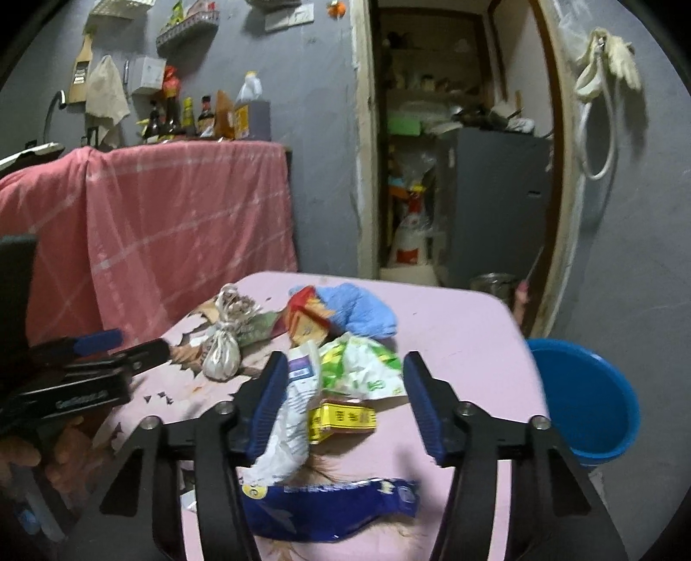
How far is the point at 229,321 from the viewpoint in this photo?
9.63 inches

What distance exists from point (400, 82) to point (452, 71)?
436 millimetres

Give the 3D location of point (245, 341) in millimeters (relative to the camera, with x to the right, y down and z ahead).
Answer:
(-107, 59, 274)

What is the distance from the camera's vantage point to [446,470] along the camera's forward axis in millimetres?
142

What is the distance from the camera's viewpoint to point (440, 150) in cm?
122.7

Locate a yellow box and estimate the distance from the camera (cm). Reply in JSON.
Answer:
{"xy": [341, 420], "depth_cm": 15.5}

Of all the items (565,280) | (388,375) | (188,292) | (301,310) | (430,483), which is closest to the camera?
(430,483)

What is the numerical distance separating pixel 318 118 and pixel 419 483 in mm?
845

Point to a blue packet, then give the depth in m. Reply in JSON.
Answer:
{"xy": [337, 505], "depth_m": 0.113}

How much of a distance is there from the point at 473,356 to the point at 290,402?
0.646 ft

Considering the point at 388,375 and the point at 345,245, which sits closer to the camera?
the point at 388,375

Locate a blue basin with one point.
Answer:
(582, 400)

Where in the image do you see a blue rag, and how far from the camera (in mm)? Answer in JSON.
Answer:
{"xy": [359, 311], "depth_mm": 278}

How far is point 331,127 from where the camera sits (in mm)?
685

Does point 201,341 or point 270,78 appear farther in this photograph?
point 270,78

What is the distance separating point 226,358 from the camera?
0.231m

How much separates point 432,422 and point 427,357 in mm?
197

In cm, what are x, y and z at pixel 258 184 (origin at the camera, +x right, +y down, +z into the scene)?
(-19.6, -24.0, 56.1)

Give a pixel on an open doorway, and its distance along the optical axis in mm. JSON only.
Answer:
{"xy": [454, 173], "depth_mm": 1007}

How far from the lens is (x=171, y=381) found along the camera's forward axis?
0.222 m

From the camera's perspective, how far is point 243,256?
1.747 ft

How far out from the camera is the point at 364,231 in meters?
0.818
